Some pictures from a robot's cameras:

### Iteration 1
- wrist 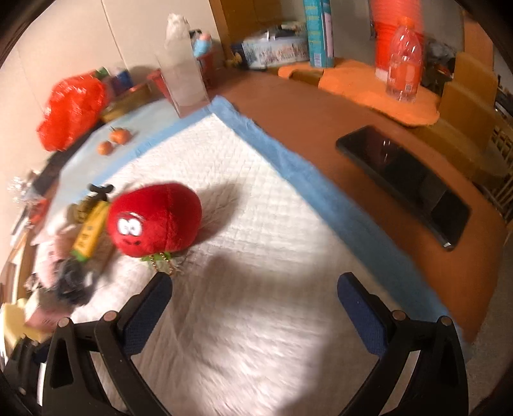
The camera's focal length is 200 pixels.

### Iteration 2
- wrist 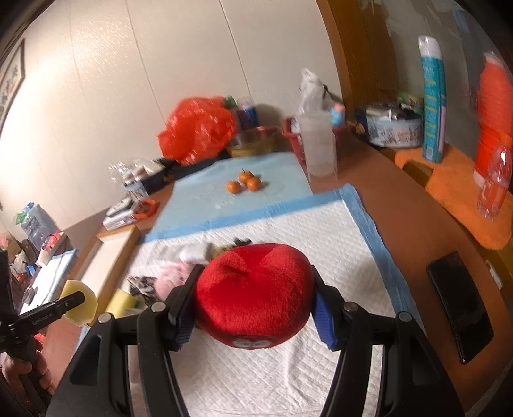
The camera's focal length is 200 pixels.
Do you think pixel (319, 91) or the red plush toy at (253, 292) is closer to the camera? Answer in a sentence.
Checking pixel (319, 91) against the red plush toy at (253, 292), the one with less depth is the red plush toy at (253, 292).
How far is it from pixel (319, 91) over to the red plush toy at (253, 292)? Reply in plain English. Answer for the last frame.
Straight-line distance, pixel (319, 91) to the red plush toy at (253, 292): 0.537 m.
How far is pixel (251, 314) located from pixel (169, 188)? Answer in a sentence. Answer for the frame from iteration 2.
A straight line from pixel (251, 314) to pixel (169, 188) would be 0.652 m long.
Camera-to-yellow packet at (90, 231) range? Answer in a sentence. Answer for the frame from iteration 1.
The z-distance from the camera to the yellow packet at (90, 231) is 0.148 m.
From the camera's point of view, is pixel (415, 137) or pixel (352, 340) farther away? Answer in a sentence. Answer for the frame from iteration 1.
Of pixel (352, 340) and pixel (415, 137), the one farther from the camera is pixel (415, 137).
